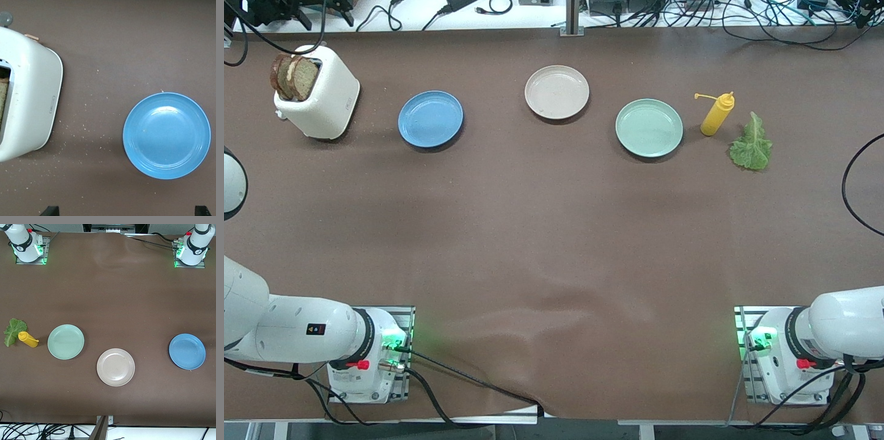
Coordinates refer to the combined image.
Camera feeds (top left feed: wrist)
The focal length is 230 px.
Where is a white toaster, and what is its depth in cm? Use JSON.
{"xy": [32, 92], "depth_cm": 37.9}
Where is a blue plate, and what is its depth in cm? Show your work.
Pixel: (166, 135)
Edges: (122, 140), (210, 131)
Size in the image = √((210 − 122)² + (140 − 131)²) = 88 px
Real size ≈ 19.9 cm
Distance = focal length × real size ÷ size in the image = 230 × 19.9 ÷ 88 = 52.0 cm
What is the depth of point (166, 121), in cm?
53.1
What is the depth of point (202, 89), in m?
0.535
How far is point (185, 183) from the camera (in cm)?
55.4
